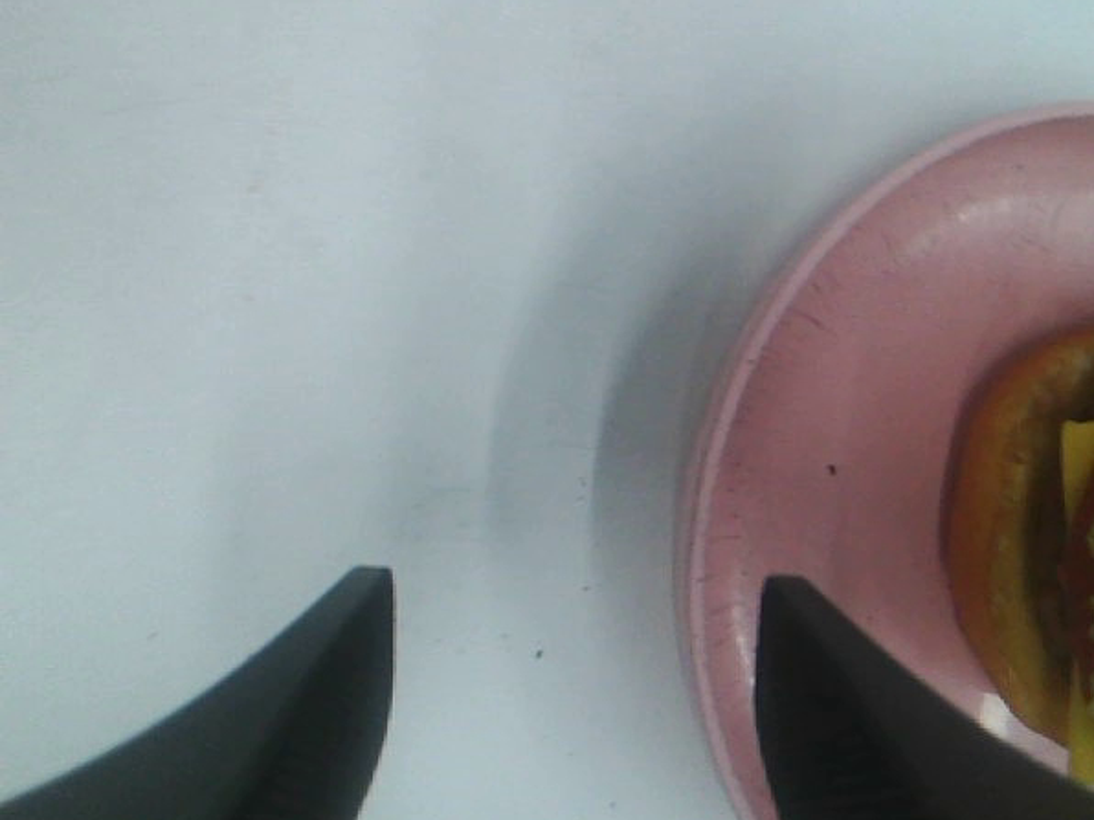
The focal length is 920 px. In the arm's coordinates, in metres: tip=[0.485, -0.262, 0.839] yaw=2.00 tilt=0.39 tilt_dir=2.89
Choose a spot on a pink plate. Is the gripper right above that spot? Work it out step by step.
Pink plate: at (826, 415)
Going straight down, the gripper lands at: (492, 526)
Offset right in the image ≈ 0.072 m
Offset up in the image ≈ 0.022 m
Image right, in the arm's axes = (cos(yaw), sin(yaw)) = (cos(2.00), sin(2.00)) = (-0.416, 0.909)
Image up, in the arm's axes = (-sin(yaw), cos(yaw)) = (-0.909, -0.416)
Move = offset right × image right + offset up × image up = 0.072 × (-0.416, 0.909) + 0.022 × (-0.909, -0.416) = (-0.050, 0.056) m
Target = tip + move = (0.485, -0.262) + (-0.050, 0.056) = (0.435, -0.206) m
Distance to move = √((-0.050)² + 0.056²) = 0.075 m
Lined up (within 0.02 m)? 0.075 ≥ 0.02, so no
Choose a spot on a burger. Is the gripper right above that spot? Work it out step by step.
Burger: at (1083, 564)
Going straight down, the gripper lands at: (492, 526)
Offset right in the image ≈ 0.106 m
Offset up in the image ≈ -0.004 m
Image right, in the arm's axes = (cos(yaw), sin(yaw)) = (cos(2.00), sin(2.00)) = (-0.416, 0.909)
Image up, in the arm's axes = (-sin(yaw), cos(yaw)) = (-0.909, -0.416)
Move = offset right × image right + offset up × image up = 0.106 × (-0.416, 0.909) + (-0.004) × (-0.909, -0.416) = (-0.040, 0.098) m
Target = tip + move = (0.485, -0.262) + (-0.040, 0.098) = (0.445, -0.164) m
Distance to move = √((-0.040)² + 0.098²) = 0.106 m
Lined up (within 0.02 m)? 0.106 ≥ 0.02, so no
